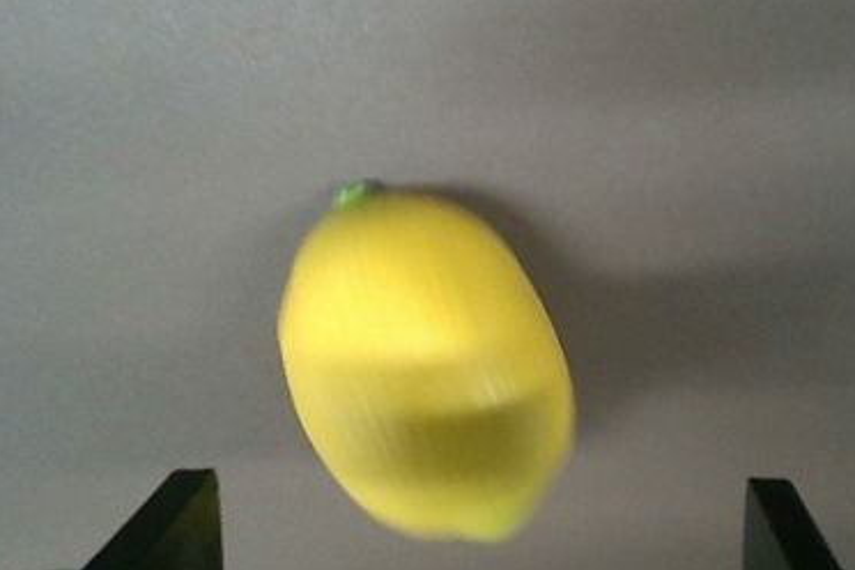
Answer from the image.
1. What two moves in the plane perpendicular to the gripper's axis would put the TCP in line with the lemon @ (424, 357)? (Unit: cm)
The gripper should go 1.6 cm left and 2.0 cm up.
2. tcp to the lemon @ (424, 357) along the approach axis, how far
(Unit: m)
Roughly 0.038 m ahead of the tips.
